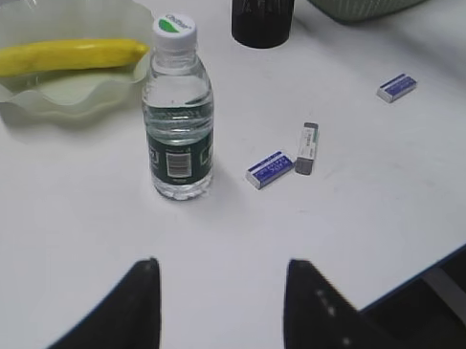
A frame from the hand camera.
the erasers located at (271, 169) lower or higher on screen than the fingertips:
Higher.
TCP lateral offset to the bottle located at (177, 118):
Left 3.1 centimeters.
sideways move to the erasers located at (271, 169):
Right 5.3 centimeters.
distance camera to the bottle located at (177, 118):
36.4 centimeters.
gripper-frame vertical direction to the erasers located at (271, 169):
Down.
